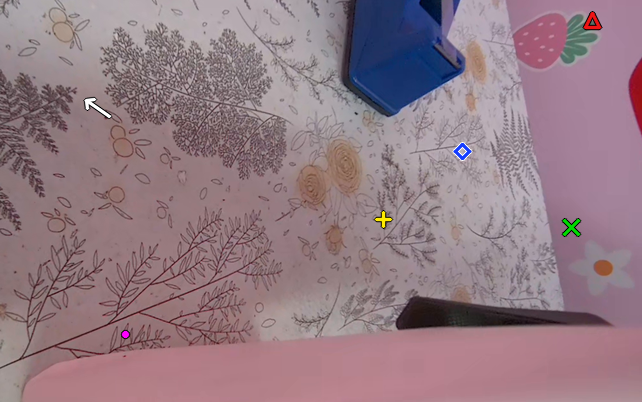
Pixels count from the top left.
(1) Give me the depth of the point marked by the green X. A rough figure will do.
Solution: 674 mm
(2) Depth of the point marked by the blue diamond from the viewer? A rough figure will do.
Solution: 494 mm
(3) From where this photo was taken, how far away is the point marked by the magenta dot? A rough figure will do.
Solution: 191 mm
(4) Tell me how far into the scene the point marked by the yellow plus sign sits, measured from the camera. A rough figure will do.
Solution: 371 mm
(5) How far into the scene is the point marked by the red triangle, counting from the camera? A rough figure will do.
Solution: 661 mm
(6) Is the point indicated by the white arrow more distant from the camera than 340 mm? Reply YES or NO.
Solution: NO
